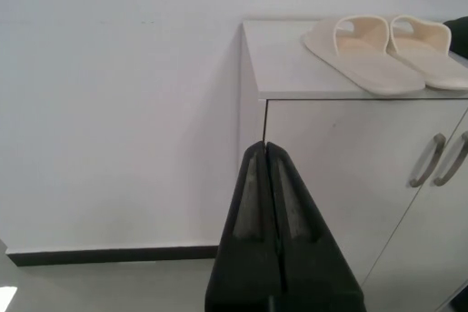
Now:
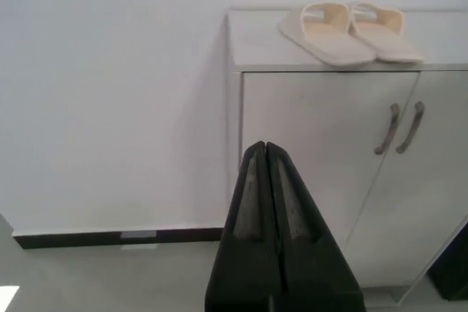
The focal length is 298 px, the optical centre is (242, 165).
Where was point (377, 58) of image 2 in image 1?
[426, 85]
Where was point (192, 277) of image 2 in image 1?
[195, 299]
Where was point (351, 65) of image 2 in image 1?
[397, 93]
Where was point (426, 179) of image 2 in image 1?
[463, 212]
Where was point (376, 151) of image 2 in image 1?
[412, 183]
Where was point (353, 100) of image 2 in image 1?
[392, 130]
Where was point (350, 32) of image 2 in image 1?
[388, 51]
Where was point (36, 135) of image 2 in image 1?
[30, 151]
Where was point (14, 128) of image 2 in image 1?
[6, 143]
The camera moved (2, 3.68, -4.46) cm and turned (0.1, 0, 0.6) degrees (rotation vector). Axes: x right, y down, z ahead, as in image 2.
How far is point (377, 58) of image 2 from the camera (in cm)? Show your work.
Same point in image 1: (426, 85)
Lens distortion: small
With the camera's turn undone = (426, 85) rotated by (-0.1, 0, -0.6) degrees = (425, 84)
Parallax in x = 425 - 377 = 48 px
Pixels from centre = 425 - 242 = 183 px
Depth = (focal length * move right - pixels from centre * move ahead) / parallax = (298 * 2 - 183 * (-4.46)) / 48 = (596 - (-816.18)) / 48 = 1412.18 / 48 = 29.4 cm
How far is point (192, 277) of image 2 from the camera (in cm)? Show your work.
Same point in image 1: (195, 299)
Lens distortion: small
With the camera's turn undone = (195, 299) rotated by (-0.1, 0, -0.6) degrees = (196, 300)
Parallax in y = 300 - 277 = 23 px
Pixels from centre = 300 - 165 = 135 px
Depth = (focal length * move down - pixels from centre * move ahead) / parallax = (298 * 3.68 - 135 * (-4.46)) / 23 = (1096.64 - (-602.1)) / 23 = 1698.74 / 23 = 73.9 cm
